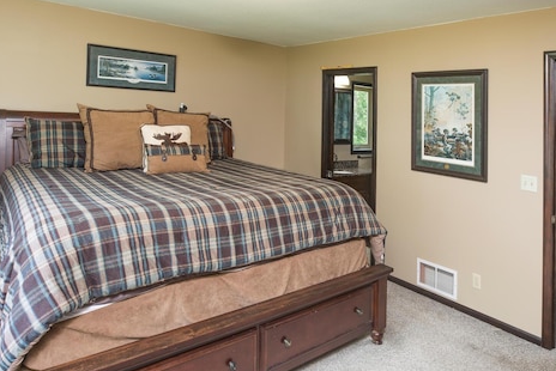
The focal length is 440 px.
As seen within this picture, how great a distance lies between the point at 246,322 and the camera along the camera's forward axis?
85.5 inches

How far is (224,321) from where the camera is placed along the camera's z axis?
7.02 ft

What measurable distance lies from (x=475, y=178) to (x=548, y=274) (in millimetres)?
860

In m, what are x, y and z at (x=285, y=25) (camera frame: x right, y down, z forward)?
(0.08, -1.44, 4.01)

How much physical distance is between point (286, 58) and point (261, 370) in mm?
3811

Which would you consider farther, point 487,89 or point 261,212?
point 487,89

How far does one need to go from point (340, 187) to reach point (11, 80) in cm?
276

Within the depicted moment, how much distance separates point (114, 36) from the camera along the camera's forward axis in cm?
405

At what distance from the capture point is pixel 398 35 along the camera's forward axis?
3.88 meters

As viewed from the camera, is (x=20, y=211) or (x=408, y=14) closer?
(x=20, y=211)

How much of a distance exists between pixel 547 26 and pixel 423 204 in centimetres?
161

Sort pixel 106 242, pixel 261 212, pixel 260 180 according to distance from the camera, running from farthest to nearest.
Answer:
pixel 260 180, pixel 261 212, pixel 106 242

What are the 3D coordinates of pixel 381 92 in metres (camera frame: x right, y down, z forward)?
(0.97, -0.86, 4.05)

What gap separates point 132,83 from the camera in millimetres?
4188

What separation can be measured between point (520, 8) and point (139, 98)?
3.26 m

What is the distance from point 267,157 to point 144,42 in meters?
1.79

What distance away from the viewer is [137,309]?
6.38ft

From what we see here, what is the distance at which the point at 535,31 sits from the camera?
288cm

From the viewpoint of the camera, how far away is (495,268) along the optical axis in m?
3.17

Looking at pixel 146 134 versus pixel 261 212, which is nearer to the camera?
pixel 261 212

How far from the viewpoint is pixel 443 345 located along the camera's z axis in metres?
2.84

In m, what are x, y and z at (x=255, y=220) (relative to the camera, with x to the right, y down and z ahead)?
(-0.11, 0.18, 2.27)

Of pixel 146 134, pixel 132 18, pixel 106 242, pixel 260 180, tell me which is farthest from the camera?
pixel 132 18
